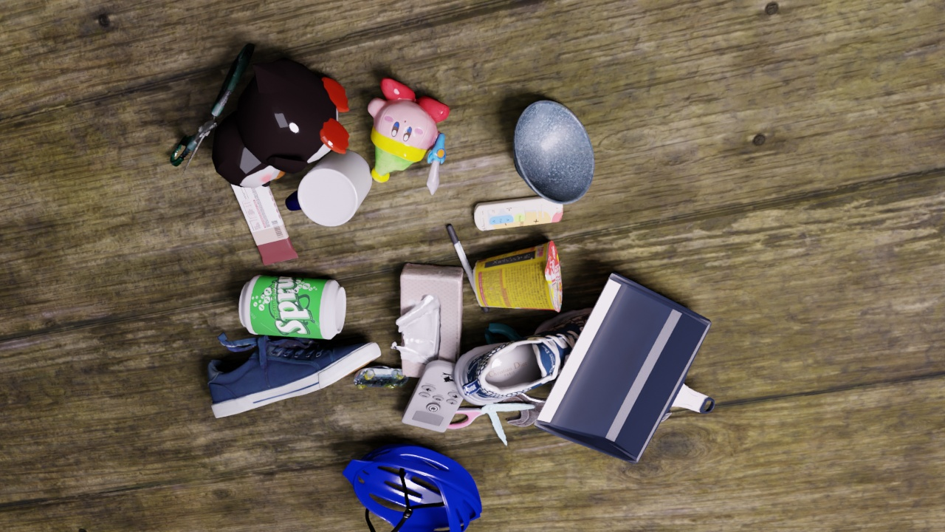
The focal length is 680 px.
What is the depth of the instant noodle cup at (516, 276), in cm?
96.4
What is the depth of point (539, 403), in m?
1.084
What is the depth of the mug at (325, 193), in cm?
91.8
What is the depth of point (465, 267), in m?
0.995
